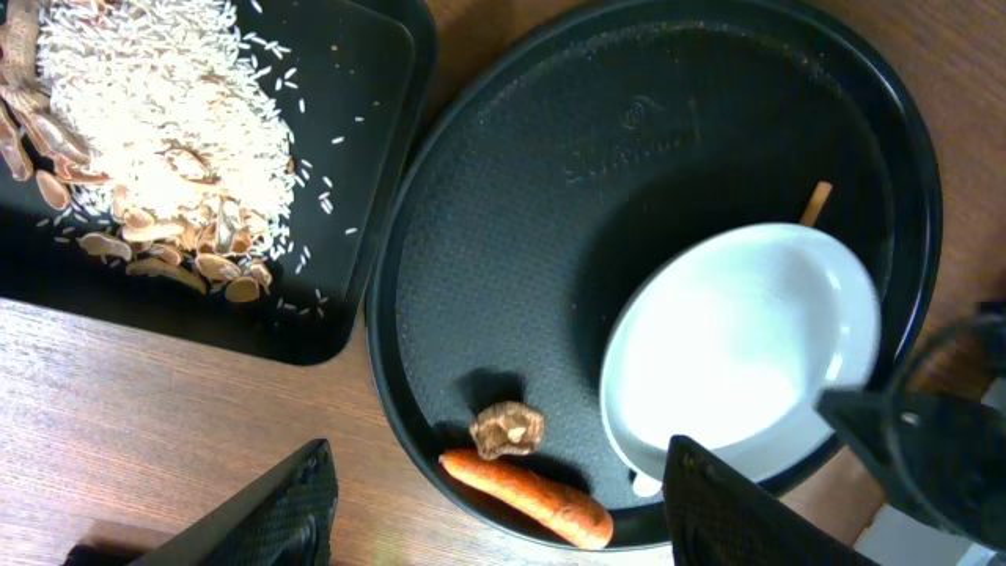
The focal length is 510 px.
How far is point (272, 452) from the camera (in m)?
0.320
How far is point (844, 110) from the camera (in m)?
0.304
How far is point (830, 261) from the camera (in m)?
0.330
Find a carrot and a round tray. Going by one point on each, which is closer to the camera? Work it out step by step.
Carrot: pixel (546, 500), depth ~ 33.2 cm
Round tray: pixel (654, 128), depth ~ 28.9 cm
Depths: 28.9 < 33.2
Answer: round tray
